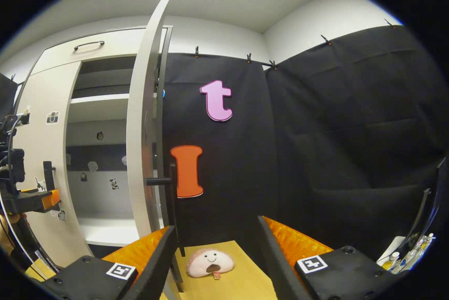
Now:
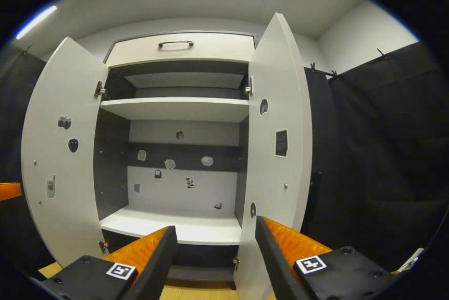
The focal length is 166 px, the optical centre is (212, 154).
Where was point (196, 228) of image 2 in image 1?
[124, 229]
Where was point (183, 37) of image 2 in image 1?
[98, 37]
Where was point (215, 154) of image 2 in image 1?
hidden
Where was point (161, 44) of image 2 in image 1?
[76, 47]
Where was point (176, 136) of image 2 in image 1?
[96, 137]
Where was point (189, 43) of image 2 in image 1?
[100, 43]
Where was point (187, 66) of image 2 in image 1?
[98, 66]
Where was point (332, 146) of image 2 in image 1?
[266, 136]
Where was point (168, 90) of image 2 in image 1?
[89, 91]
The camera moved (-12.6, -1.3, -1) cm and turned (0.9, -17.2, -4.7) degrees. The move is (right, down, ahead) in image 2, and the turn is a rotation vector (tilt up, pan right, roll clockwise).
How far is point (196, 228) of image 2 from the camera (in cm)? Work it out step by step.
Same point in image 1: (124, 229)
Lens distortion: too large to triangulate
Depth by eye ≈ 52.0 cm
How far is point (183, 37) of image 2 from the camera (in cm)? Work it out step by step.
Same point in image 1: (98, 37)
Lens distortion: too large to triangulate
Depth by eye ≈ 38.6 cm
